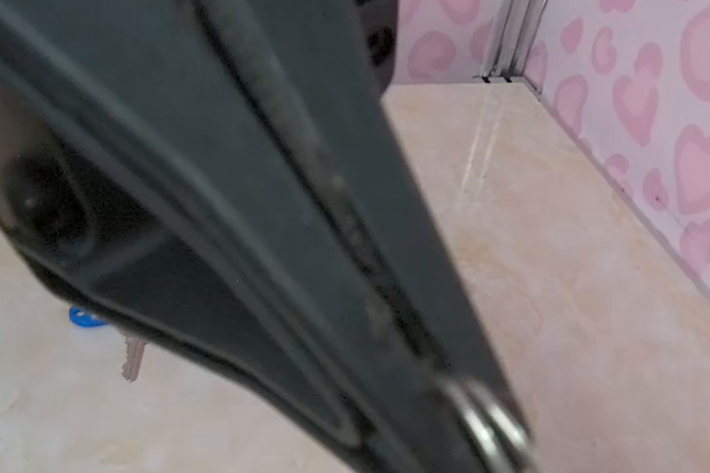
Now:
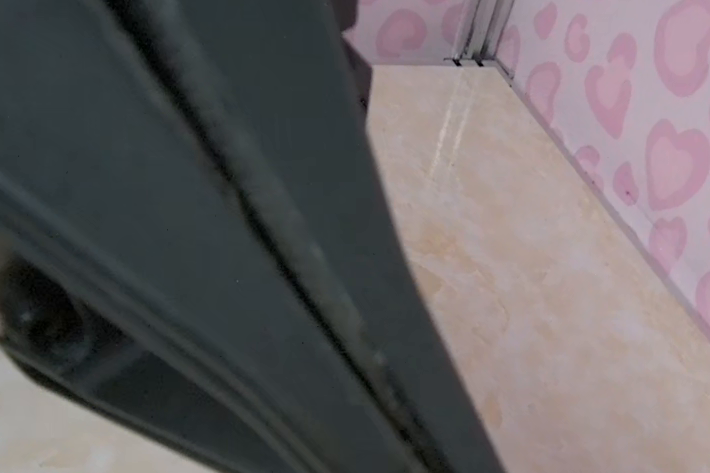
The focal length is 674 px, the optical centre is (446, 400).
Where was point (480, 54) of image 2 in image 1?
[508, 71]
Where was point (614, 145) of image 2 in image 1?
[642, 152]
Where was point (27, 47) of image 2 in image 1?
moved
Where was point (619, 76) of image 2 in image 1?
[646, 85]
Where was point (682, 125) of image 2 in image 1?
out of view
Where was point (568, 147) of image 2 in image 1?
[597, 157]
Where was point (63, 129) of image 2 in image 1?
moved
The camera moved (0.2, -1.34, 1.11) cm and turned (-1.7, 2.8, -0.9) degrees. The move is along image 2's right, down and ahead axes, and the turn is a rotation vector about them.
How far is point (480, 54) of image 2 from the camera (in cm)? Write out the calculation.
Same point in image 1: (508, 71)
Lens distortion: small, but non-square pixels can throw off triangulation
Depth ≈ 75.6 cm
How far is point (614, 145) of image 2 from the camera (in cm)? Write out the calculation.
Same point in image 1: (642, 152)
Lens distortion: small, but non-square pixels can throw off triangulation
Depth ≈ 64.4 cm
